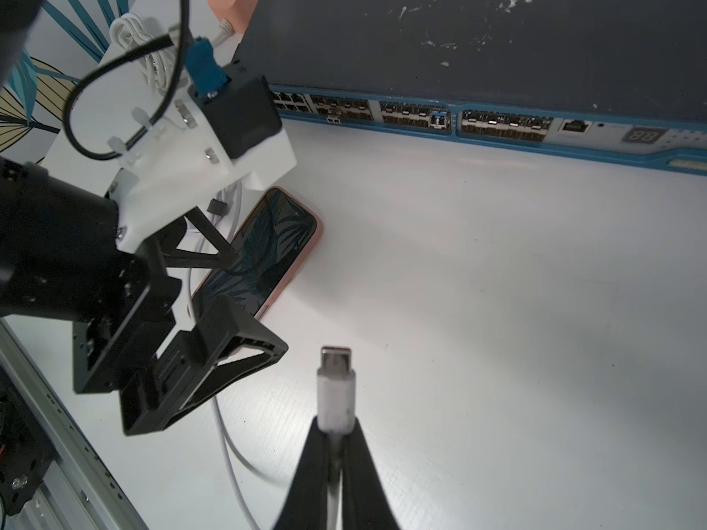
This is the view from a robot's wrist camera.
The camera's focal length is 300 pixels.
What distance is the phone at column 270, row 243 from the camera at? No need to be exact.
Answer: about 275 mm
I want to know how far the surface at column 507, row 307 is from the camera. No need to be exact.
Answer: about 221 mm
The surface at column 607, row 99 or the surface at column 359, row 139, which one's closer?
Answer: the surface at column 607, row 99
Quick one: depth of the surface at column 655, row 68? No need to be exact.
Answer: about 188 mm
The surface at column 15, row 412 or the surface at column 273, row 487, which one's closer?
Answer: the surface at column 273, row 487
